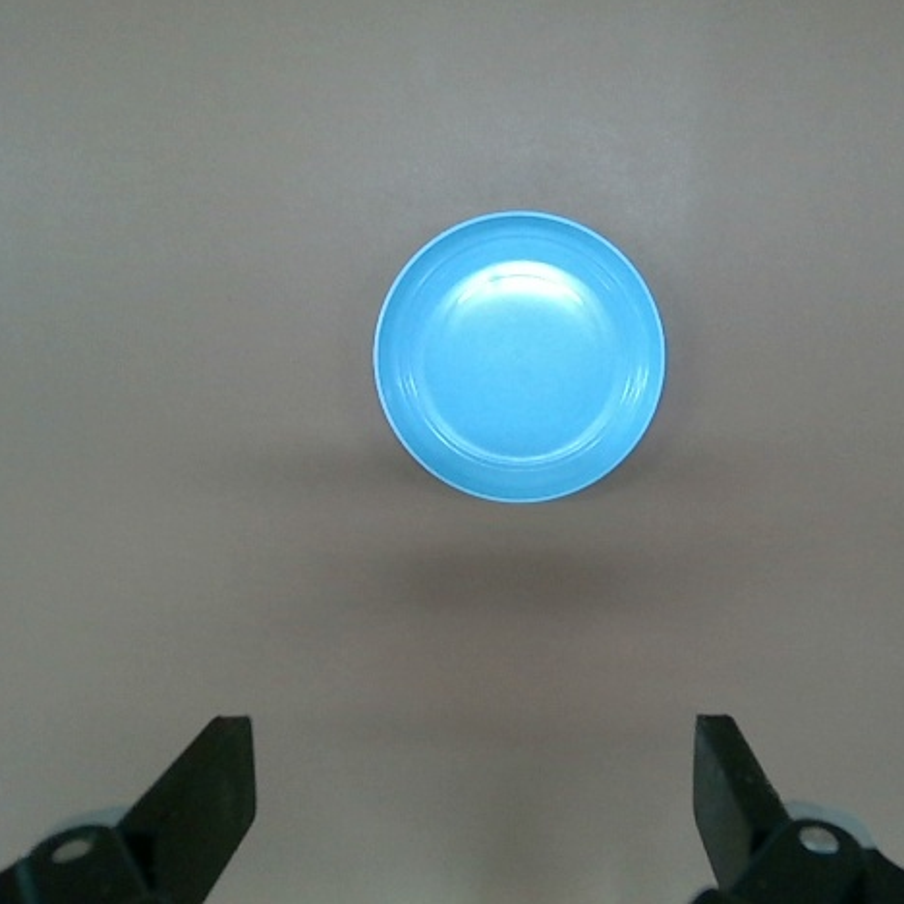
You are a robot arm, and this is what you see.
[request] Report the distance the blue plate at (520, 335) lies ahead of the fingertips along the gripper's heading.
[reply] 0.365 m
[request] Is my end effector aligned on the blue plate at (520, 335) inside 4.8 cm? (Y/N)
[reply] N
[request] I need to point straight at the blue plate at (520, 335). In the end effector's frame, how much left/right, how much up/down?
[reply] 0.008 m right and 0.109 m up
